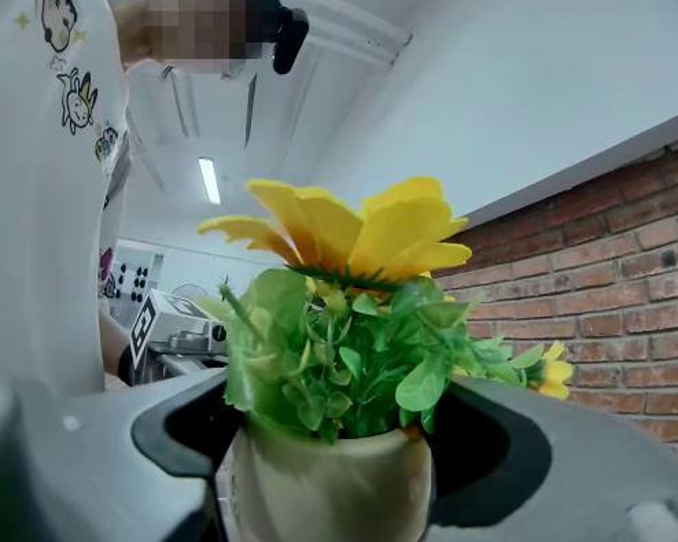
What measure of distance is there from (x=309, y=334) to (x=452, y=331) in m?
0.064

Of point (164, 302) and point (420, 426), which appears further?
point (164, 302)

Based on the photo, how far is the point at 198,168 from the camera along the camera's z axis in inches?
106.57

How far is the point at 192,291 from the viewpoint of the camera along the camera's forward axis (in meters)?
3.229

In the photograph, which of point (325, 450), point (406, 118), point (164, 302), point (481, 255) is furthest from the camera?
point (406, 118)

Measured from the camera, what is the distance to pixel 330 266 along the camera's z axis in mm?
92

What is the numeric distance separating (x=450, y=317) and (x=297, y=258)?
0.247 ft

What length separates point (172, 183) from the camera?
10.006ft

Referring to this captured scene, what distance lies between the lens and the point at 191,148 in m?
2.290

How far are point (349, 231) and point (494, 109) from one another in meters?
0.759

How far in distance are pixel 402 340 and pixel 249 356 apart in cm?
6.7

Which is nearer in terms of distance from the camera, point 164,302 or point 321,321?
point 321,321

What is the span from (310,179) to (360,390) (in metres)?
3.029

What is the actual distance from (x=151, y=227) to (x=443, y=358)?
4.860 metres

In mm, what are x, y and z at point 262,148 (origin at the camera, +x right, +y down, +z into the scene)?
(-946, -1545, 2310)

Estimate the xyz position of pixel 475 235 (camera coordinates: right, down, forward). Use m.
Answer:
(0.473, -0.123, 0.650)

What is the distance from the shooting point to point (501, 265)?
0.553m

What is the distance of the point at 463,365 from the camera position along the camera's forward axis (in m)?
0.086

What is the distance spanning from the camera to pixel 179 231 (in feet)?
11.031

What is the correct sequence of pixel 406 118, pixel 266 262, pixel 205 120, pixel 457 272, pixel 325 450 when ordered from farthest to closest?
pixel 266 262 → pixel 205 120 → pixel 406 118 → pixel 457 272 → pixel 325 450

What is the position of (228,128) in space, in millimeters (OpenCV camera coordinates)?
(-1245, -1642, 1929)

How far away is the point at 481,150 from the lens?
1.674 ft

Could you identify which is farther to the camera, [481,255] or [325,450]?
[481,255]
